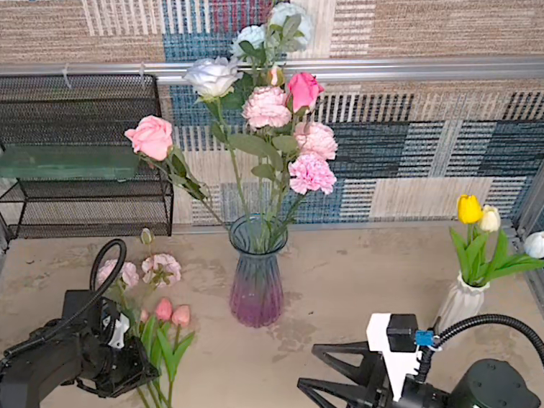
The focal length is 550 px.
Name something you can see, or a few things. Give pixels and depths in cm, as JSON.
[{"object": "black wire shelf rack", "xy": [58, 150], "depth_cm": 108.9}, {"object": "cream white tulip", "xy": [490, 219], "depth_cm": 83.1}, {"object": "yellow tulip", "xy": [469, 211], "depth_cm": 83.3}, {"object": "green mat on shelf", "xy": [26, 161], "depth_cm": 99.5}, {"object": "purple glass vase", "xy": [257, 239], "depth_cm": 95.5}, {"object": "white tulip bud", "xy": [539, 243], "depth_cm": 78.3}]
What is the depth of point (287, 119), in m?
0.815
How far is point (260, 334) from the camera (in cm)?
105.1
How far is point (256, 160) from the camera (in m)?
0.898
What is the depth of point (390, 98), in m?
1.035
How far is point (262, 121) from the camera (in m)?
0.801
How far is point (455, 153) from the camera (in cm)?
113.8
